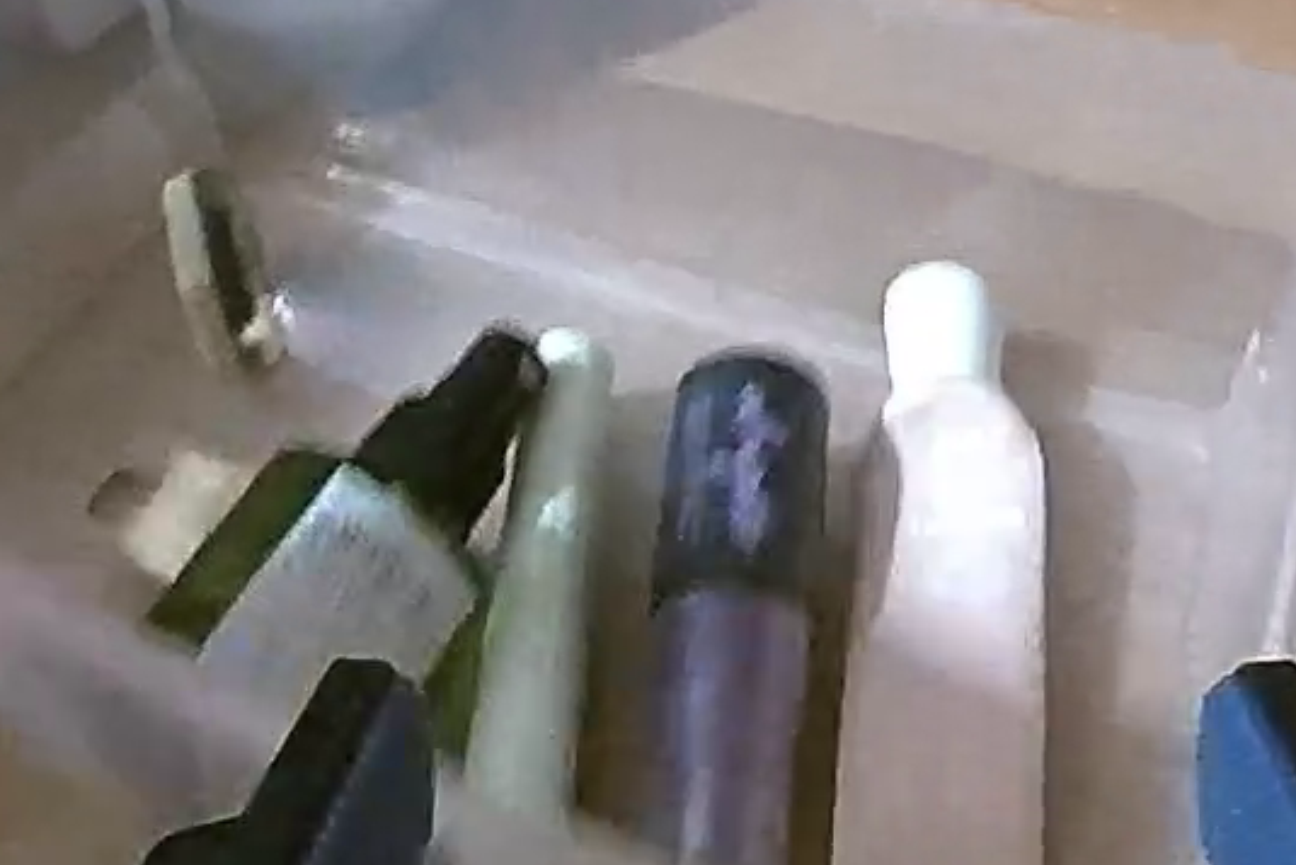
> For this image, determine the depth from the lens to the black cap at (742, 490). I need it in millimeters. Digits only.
224
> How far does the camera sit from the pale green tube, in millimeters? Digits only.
231
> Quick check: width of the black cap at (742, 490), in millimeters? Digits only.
24
